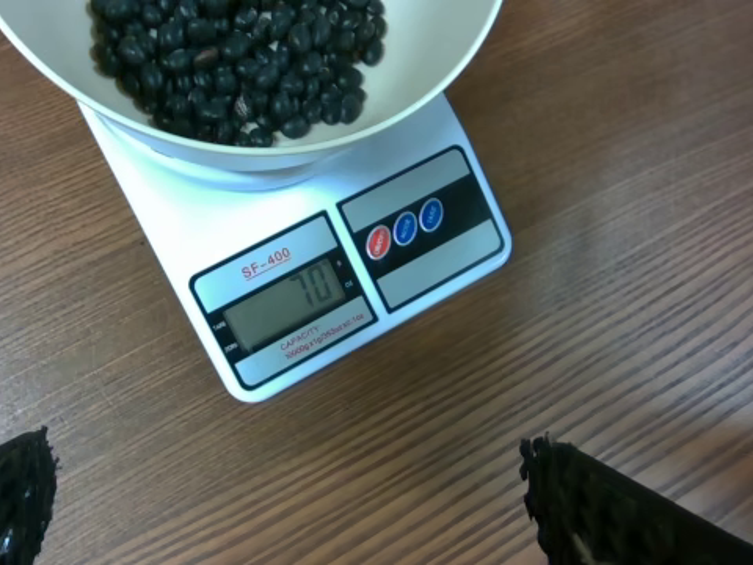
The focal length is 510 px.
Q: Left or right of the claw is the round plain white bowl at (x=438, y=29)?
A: Right
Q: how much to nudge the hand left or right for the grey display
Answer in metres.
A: 0.001 m right
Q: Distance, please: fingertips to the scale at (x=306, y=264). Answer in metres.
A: 0.136 m
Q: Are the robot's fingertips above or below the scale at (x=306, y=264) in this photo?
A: Below
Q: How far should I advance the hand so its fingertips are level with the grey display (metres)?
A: 0.128 m
